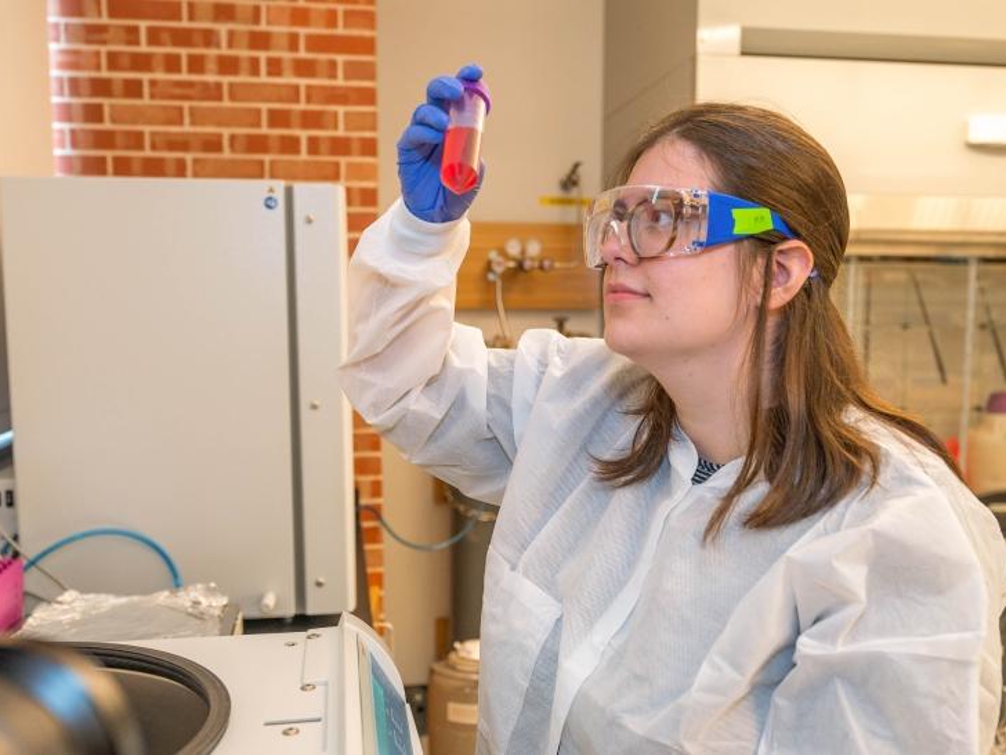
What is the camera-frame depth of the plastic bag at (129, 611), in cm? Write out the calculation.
Edges: (24, 620), (237, 608)
True size parallel to the image plane: about 26.9 cm
Size in the image = sqrt((237 - 24)^2 + (620 - 608)^2) = 213 px
Focal length: about 1020 px
Distance = focal length * true size / size in the image = 1020 * 26.9 / 213 = 128.8 cm
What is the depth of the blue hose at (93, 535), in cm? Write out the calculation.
Edges: (24, 560), (182, 577)
True size parallel to the image plane: about 23.1 cm
Size in the image = sqrt((182 - 24)^2 + (577 - 560)^2) = 159 px
Distance = focal length * true size / size in the image = 1020 * 23.1 / 159 = 148.2 cm
